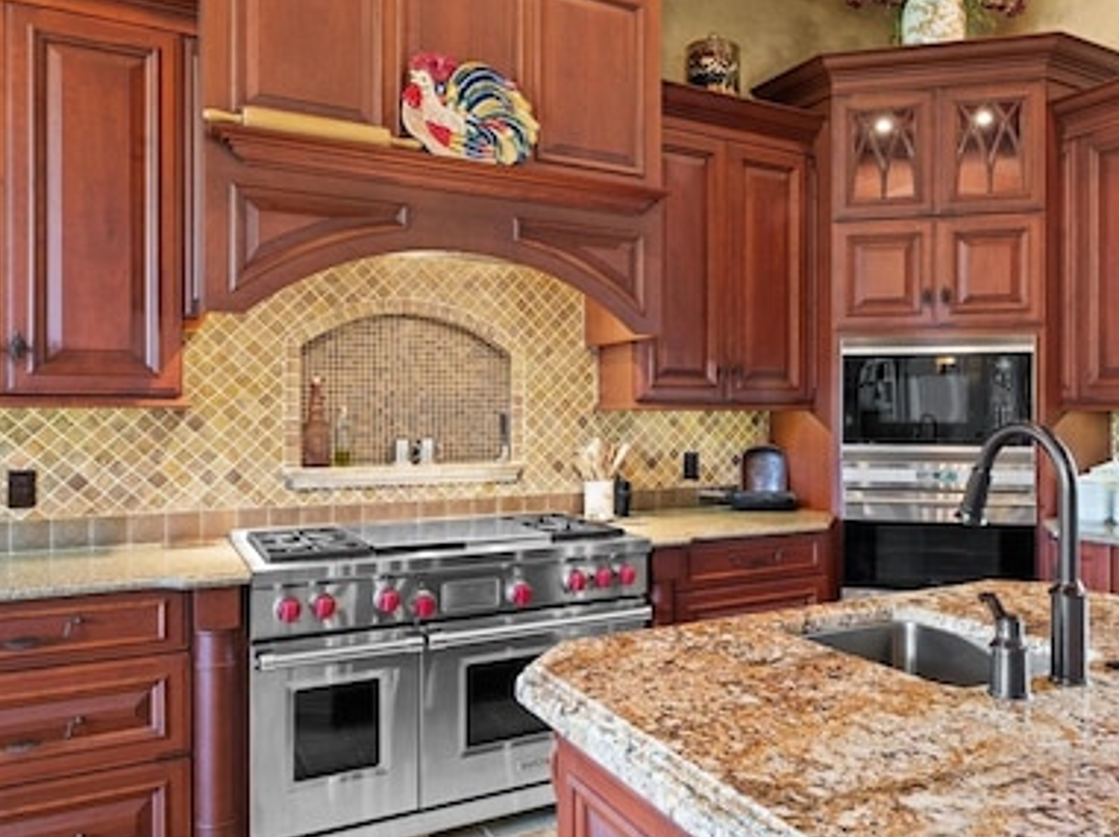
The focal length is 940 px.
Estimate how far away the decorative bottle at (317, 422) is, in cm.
319.9
